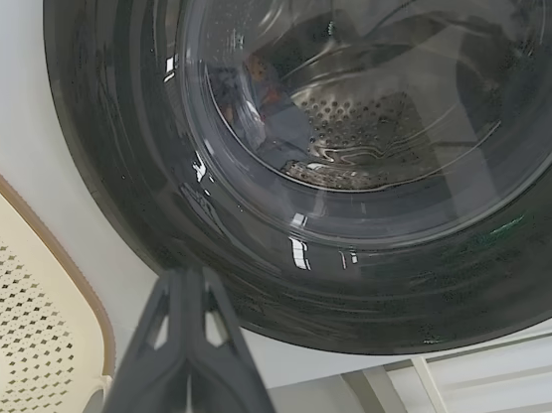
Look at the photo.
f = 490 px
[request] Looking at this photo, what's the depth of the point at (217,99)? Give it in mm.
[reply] about 394 mm
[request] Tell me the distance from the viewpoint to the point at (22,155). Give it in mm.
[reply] about 414 mm
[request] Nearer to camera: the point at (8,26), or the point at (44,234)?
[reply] the point at (8,26)
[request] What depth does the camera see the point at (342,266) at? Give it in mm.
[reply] about 418 mm
